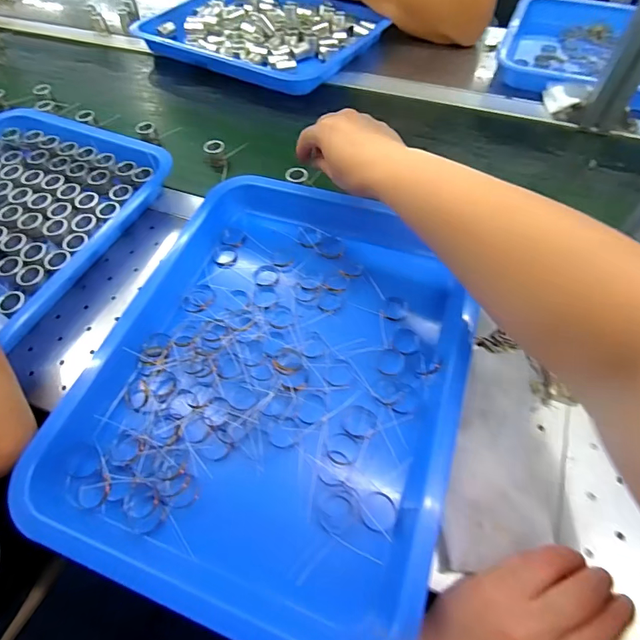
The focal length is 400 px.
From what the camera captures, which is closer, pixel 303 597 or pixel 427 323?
pixel 303 597

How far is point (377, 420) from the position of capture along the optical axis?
326mm

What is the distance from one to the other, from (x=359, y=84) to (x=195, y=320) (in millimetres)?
463

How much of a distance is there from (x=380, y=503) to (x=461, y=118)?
0.54 meters

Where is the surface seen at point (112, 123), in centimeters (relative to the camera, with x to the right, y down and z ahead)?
(-30.0, -28.2, 57.0)

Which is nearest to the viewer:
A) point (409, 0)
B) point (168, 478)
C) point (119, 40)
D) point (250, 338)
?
point (168, 478)

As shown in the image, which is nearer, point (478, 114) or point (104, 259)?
point (104, 259)

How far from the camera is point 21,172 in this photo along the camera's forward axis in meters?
0.48

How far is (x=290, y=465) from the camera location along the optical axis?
0.31m

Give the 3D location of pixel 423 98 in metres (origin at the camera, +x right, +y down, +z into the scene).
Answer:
(0.154, -0.330, 0.601)

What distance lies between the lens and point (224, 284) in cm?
40.7

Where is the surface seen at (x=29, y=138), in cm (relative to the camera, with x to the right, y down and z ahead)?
(-37.6, -23.4, 50.9)

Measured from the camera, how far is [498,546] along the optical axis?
27.5 centimetres

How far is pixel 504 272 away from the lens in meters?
0.25

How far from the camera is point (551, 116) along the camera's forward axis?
0.56 meters

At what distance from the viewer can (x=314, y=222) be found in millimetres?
449

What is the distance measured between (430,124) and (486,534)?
1.700 ft

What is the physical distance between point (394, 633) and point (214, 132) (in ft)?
1.91

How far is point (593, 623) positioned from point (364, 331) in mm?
243

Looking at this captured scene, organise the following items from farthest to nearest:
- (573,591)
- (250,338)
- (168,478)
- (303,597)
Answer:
(250,338), (168,478), (303,597), (573,591)

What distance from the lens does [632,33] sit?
0.46m

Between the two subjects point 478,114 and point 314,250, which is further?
point 478,114
